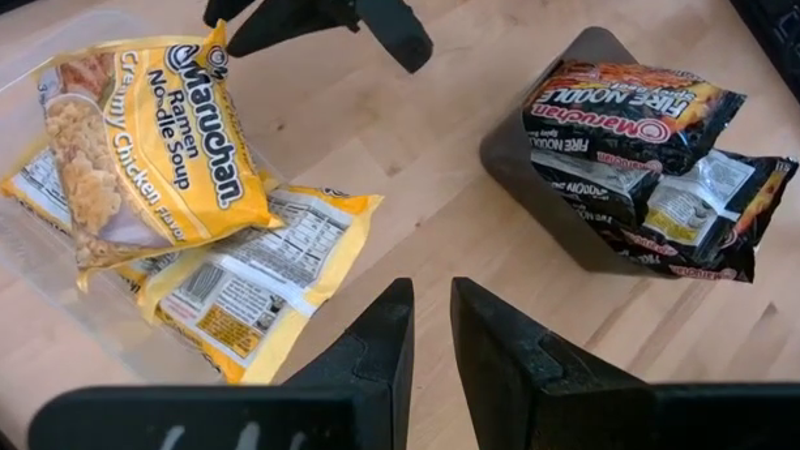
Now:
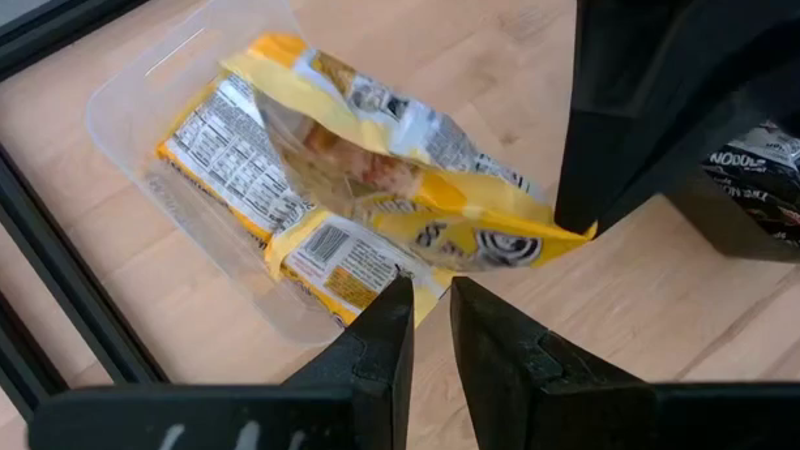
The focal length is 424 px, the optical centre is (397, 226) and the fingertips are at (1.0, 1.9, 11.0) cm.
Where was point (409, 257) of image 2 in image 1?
[284, 286]
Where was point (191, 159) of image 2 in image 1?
[45, 198]
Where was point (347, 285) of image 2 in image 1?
[220, 322]
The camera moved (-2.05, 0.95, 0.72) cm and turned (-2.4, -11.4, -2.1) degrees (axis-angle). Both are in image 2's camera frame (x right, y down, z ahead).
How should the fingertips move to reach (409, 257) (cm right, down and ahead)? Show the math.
Match in image 1: (284, 286)
Lens distortion: small
Corrected for the turn = (284, 286) rotated by (2.4, 11.4, 2.1) degrees = (370, 264)
Disparity in x = 370 - 409 = -39 px
Pixels from centre = 370 - 397 = -27 px
Depth = (focal length · move right - pixels from centre · move ahead) / disparity = (424 · (-2.05) - (-27) · 0.72) / (-39) = (-869.2 - (-19.44)) / (-39) = -849.76 / (-39) = 21.8 cm
Right of the camera = (x - centre x) · depth / focal length = (409 - 397) · 21.8 / 424 = 0.6 cm
Down from the camera = (y - centre y) · depth / focal length = (257 - 226) · 21.8 / 424 = 1.6 cm
Offset = (right, down, depth) - fingertips = (0.6, 1.6, 21.8) - (1.0, 1.9, 11.0) = (-0.4, -0.3, 10.8) cm
Between the fingers? no
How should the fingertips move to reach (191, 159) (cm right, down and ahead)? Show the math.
Match in image 1: (45, 198)
Lens distortion: small, but there's too little parallax to triangulate reliably
Depth by eye ≈ 29.0 cm
Right of the camera = (x - centre x) · depth / focal length = (191 - 397) · 29.0 / 424 = -14.1 cm
Down from the camera = (y - centre y) · depth / focal length = (159 - 226) · 29.0 / 424 = -4.6 cm
Offset = (right, down, depth) - fingertips = (-14.1, -4.6, 29.0) - (1.0, 1.9, 11.0) = (-15.1, -6.5, 18.0) cm
Between the fingers? no
